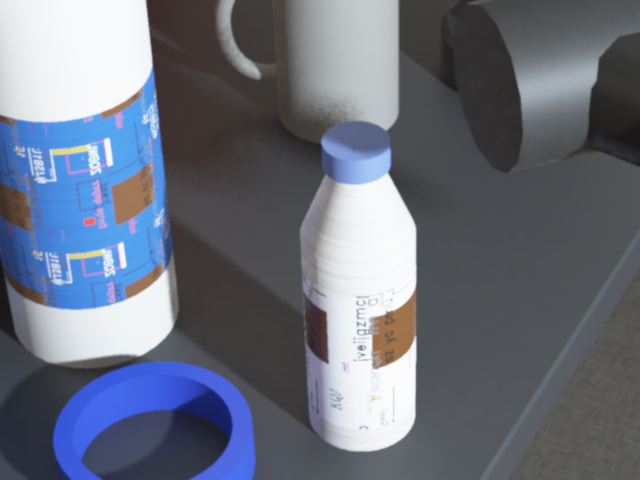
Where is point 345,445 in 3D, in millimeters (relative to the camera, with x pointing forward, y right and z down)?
(848, 12, 100)

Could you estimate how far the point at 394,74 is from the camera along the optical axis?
1041mm

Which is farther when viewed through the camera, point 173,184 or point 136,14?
point 173,184

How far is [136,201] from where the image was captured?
0.851 metres

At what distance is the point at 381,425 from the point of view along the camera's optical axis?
84.0 centimetres

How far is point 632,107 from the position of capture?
2.136ft

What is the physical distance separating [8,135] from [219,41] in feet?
0.851

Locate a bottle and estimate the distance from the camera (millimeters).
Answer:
(359, 295), 786 millimeters

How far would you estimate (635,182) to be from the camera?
3.308 ft

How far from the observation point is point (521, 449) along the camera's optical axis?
87.6 centimetres

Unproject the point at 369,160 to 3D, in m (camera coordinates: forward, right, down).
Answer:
(0.754, 0.021, -0.034)

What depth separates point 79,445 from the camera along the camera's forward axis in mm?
846

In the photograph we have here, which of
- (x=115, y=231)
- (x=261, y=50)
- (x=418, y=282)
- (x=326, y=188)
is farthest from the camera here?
(x=261, y=50)

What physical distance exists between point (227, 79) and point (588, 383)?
1165 mm

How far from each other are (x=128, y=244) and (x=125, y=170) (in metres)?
0.044

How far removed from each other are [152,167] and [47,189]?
5.5cm

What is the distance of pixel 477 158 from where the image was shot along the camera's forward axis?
1031mm

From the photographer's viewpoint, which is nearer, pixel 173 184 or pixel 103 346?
pixel 103 346
